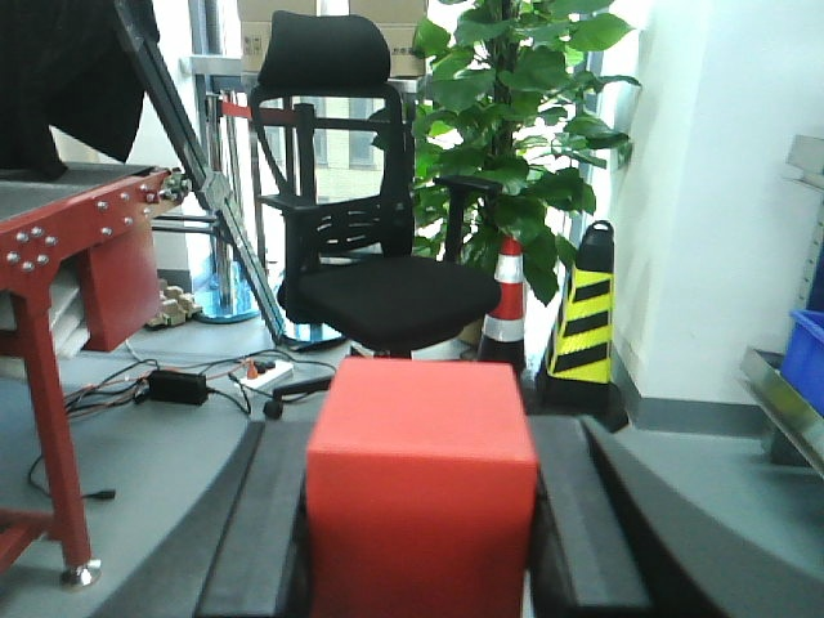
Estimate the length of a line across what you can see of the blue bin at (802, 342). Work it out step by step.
True size ≈ 18.7 cm
Endpoints: (802, 310), (802, 394)
Apparent size = 394 − 310 = 84 px
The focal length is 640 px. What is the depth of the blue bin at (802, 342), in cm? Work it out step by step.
Distance = focal length × true size ÷ apparent size = 640 × 18.7 ÷ 84 = 142.5 cm
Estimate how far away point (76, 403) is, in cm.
194.7
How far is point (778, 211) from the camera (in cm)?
162.8
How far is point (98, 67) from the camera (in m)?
1.28
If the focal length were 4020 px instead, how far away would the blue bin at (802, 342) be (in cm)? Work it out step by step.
Distance = focal length × true size ÷ apparent size = 4020 × 18.7 ÷ 84 = 894.9 cm
